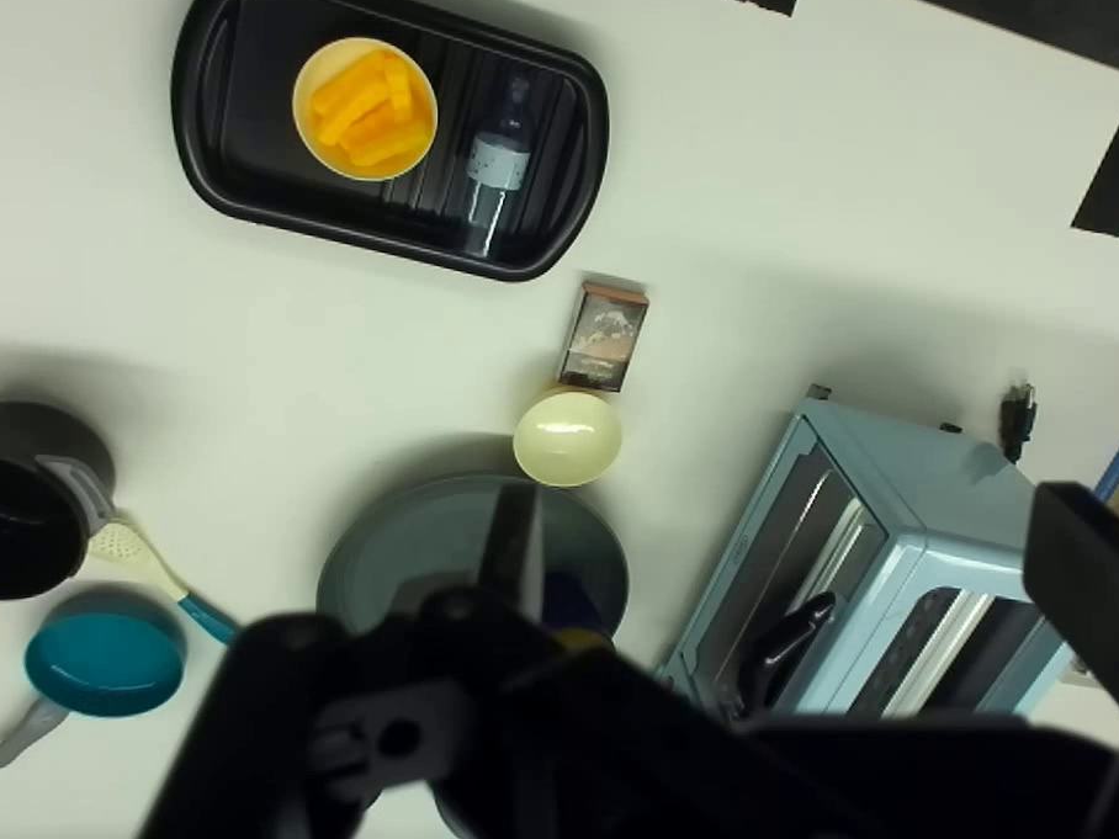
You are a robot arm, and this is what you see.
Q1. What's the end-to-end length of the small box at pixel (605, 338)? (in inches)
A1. 3 inches

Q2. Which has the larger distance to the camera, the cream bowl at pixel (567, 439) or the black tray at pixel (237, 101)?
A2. the cream bowl

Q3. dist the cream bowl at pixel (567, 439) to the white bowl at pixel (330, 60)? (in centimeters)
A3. 31 centimeters

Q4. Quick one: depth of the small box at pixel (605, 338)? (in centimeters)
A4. 66 centimeters

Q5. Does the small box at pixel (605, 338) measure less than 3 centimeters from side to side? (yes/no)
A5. no

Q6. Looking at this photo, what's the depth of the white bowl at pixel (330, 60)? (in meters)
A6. 0.53 meters

